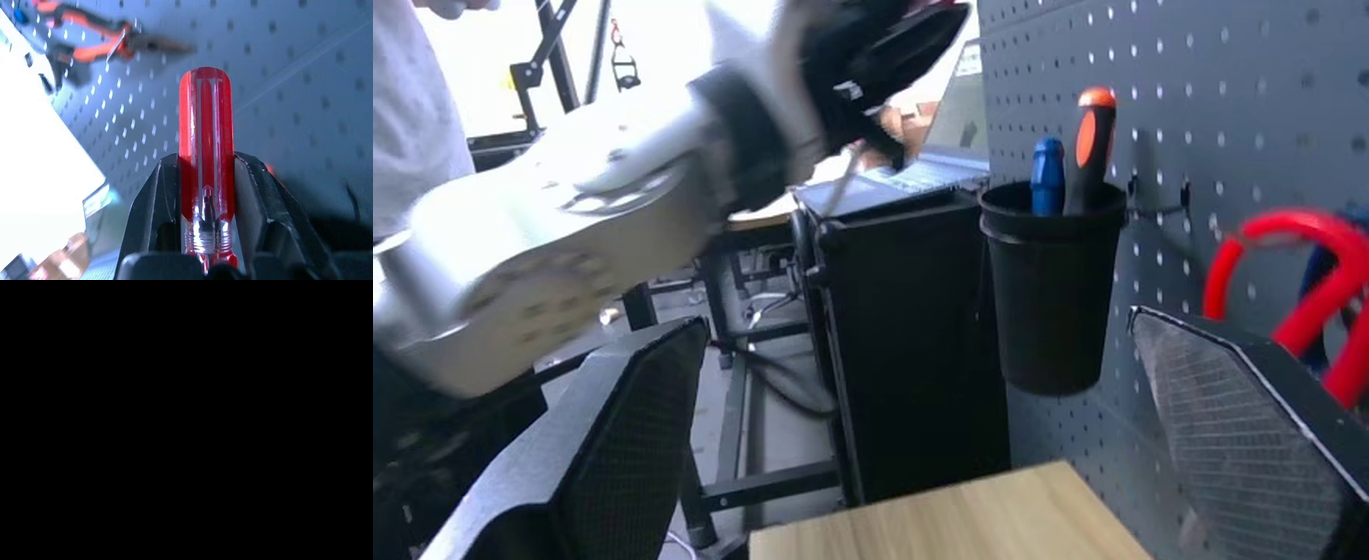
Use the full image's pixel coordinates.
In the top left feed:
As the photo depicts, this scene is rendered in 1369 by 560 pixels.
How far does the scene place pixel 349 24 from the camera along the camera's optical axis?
0.492 ft

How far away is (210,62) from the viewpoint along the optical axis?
20.6 cm

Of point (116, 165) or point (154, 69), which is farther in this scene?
point (116, 165)

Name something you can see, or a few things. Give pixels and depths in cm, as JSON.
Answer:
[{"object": "red-handled screwdriver", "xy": [207, 134], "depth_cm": 9.7}]

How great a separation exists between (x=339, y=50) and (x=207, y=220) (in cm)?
15.3

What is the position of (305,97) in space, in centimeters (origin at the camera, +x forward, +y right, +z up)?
(18.2, 9.6, 3.5)

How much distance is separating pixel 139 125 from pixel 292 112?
167mm

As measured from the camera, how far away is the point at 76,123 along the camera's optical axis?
347mm

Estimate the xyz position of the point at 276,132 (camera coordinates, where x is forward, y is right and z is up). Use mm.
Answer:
(205, 82, 8)

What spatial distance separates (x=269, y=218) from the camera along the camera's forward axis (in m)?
0.064

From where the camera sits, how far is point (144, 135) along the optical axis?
279mm

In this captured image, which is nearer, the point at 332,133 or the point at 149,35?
the point at 332,133

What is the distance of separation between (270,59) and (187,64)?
0.241 ft

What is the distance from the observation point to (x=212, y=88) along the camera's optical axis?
0.333 ft

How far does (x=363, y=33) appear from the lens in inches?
5.82

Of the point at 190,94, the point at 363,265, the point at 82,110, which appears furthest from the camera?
the point at 82,110

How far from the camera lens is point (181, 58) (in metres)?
0.214
